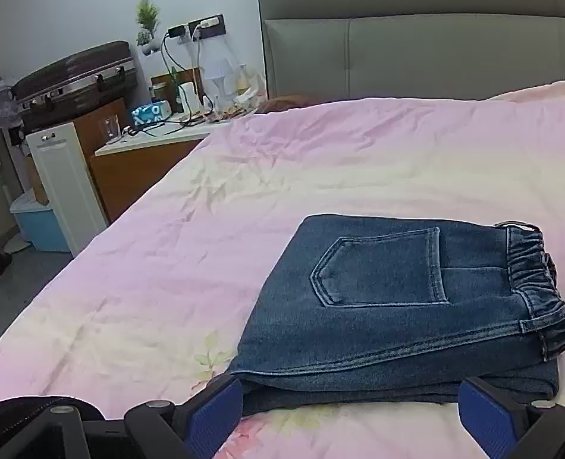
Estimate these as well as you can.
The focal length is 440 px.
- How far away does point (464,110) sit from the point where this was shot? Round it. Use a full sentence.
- Point (464,110) lies at roughly 95 cm from the camera.
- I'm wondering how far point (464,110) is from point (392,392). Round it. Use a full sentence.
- The actual distance between point (392,392) and point (464,110) is close to 80 cm.
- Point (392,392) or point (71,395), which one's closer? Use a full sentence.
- Between point (71,395) and point (392,392), the one that comes first in depth is point (392,392).
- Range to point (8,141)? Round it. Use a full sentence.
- The estimated depth of point (8,141) from the camera is 284 cm.
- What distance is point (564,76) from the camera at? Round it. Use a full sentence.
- As far as I can tell, point (564,76) is 105 cm from the camera.
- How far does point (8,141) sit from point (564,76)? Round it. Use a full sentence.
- Measured point to point, point (564,76) and point (8,141) are 337 cm apart.
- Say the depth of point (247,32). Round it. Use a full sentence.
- The range from the camera to point (247,32) is 175 cm.
